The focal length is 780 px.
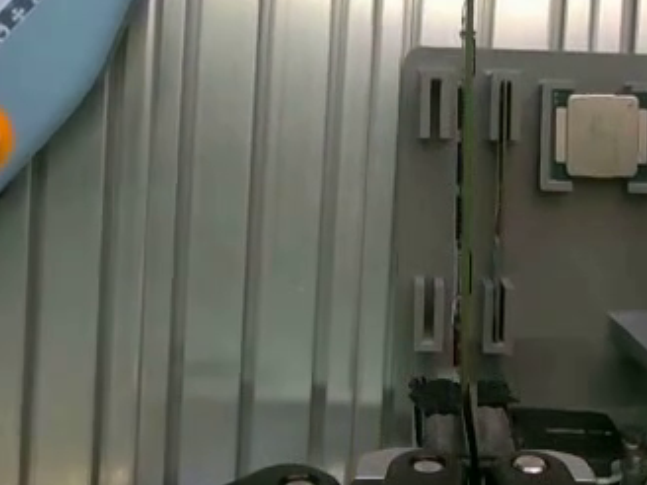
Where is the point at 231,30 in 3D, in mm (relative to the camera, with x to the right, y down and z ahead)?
(-50, -116, 424)

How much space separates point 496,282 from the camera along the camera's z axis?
0.404m

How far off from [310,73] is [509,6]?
115 millimetres

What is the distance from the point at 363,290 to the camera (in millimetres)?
434

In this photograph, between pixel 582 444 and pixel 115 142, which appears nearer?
pixel 582 444

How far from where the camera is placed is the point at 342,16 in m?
0.422

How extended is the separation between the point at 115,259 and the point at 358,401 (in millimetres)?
154

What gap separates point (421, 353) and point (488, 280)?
55mm

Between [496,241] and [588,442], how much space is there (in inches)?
4.34

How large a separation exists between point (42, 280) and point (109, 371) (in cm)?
6.2

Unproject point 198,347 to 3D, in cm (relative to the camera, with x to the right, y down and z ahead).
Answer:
(-6.7, 5.7, 44.7)

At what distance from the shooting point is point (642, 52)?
40.0cm

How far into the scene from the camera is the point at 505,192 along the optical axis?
0.411 m

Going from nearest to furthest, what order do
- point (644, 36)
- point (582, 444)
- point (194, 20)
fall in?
point (582, 444)
point (644, 36)
point (194, 20)

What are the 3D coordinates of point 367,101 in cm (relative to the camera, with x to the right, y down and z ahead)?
(2.4, -7.7, 42.2)

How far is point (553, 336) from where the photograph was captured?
1.372ft

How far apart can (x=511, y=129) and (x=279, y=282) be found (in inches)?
6.00

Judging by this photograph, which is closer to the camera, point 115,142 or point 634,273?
point 634,273

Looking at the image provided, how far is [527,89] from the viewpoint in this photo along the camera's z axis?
403 mm

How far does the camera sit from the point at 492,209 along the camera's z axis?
1.354 ft

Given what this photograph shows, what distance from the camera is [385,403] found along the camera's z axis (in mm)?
440

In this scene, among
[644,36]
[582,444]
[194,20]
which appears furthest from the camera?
[194,20]

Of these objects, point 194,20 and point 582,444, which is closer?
point 582,444
